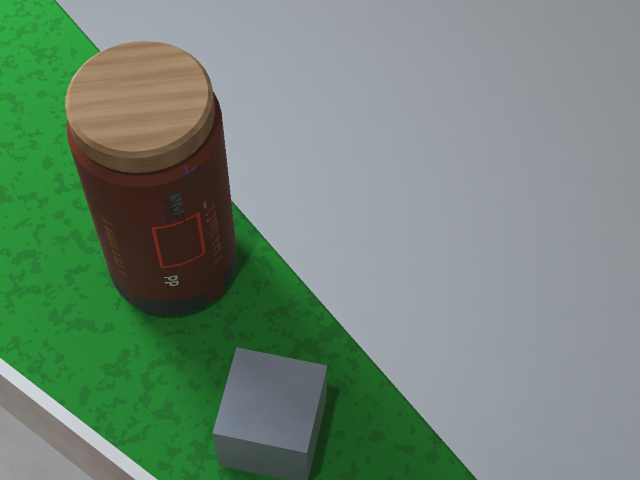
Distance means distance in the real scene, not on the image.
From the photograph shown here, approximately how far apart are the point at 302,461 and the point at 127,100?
0.604ft

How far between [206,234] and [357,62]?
106.1 centimetres

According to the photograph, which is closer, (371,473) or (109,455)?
(109,455)

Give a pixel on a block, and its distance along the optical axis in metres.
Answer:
[270,415], 0.526 metres

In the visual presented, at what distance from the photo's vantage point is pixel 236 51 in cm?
157.9

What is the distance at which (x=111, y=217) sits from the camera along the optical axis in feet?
1.703

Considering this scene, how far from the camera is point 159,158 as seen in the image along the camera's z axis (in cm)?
47.9

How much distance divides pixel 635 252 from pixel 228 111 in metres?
0.562

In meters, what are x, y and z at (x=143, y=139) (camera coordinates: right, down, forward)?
(-0.074, -0.042, 0.478)

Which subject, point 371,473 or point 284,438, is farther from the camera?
point 371,473

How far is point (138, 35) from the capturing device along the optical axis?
1.593 metres

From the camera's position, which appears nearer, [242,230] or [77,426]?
[77,426]

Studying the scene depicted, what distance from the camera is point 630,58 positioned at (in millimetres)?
1579

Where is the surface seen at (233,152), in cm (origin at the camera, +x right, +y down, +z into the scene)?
(-11.4, -11.5, 149.3)

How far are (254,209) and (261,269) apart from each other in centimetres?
83.5

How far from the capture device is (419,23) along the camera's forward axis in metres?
1.608

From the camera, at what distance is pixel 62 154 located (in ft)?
2.145

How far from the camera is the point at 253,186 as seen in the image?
1.466 meters
